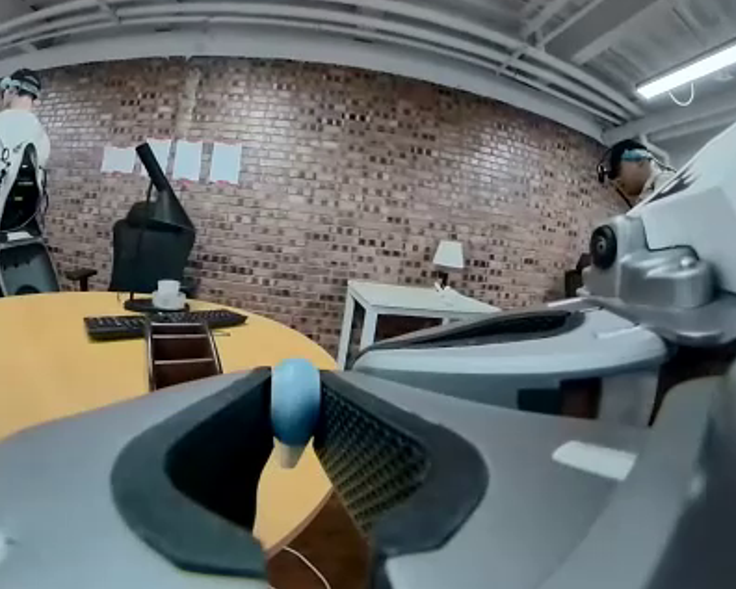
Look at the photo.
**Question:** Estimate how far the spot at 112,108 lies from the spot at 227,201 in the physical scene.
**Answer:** Approx. 4.3 ft

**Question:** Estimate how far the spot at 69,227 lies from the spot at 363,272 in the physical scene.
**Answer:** Approx. 7.9 ft

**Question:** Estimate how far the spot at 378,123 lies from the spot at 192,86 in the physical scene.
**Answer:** Approx. 4.8 ft

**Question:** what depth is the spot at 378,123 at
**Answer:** Approx. 6.2 ft

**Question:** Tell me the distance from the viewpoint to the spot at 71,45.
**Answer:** Approx. 3.0 ft

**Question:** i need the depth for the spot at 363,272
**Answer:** Approx. 6.8 ft

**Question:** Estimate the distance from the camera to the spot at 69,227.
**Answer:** Approx. 4.5 ft

